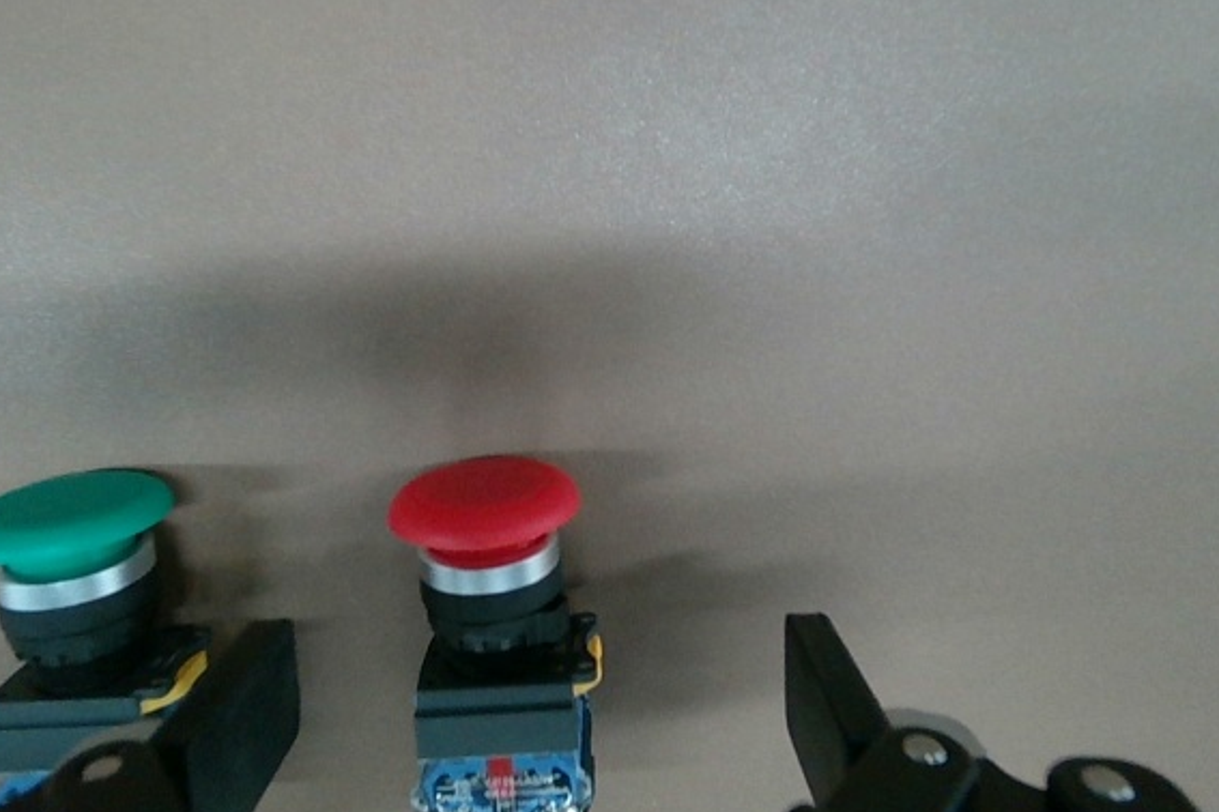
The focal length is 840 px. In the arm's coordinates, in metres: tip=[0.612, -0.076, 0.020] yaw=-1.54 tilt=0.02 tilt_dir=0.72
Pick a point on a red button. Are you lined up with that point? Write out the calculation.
Red button: pixel (489, 510)
Where the gripper would land: (543, 617)
Gap right in the image ≈ -0.010 m
Gap up in the image ≈ 0.023 m
Image right, in the arm's axes = (cos(yaw), sin(yaw)) = (cos(-1.54), sin(-1.54)) = (0.031, -1.000)
Image up, in the arm's axes = (-sin(yaw), cos(yaw)) = (1.000, 0.031)
Move = gap right × image right + gap up × image up = -0.010 × (0.031, -1.000) + 0.023 × (1.000, 0.031) = (0.023, 0.011) m
Target = tip + move = (0.612, -0.076) + (0.023, 0.011) = (0.635, -0.065) m
Length of the move = √(0.023² + 0.011²) = 0.025 m
Lined up (within 0.02 m)? 0.025 ≥ 0.02, so no
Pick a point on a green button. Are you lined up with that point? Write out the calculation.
Green button: pixel (59, 529)
Where the gripper would land: (543, 617)
Gap right in the image ≈ -0.095 m
Gap up in the image ≈ 0.021 m
Image right, in the arm's axes = (cos(yaw), sin(yaw)) = (cos(-1.54), sin(-1.54)) = (0.031, -1.000)
Image up, in the arm's axes = (-sin(yaw), cos(yaw)) = (1.000, 0.031)
Move = gap right × image right + gap up × image up = -0.095 × (0.031, -1.000) + 0.021 × (1.000, 0.031) = (0.018, 0.096) m
Target = tip + move = (0.612, -0.076) + (0.018, 0.096) = (0.630, 0.020) m
Length of the move = √(0.018² + 0.096²) = 0.098 m
Lined up (within 0.02 m)? 0.098 ≥ 0.02, so no
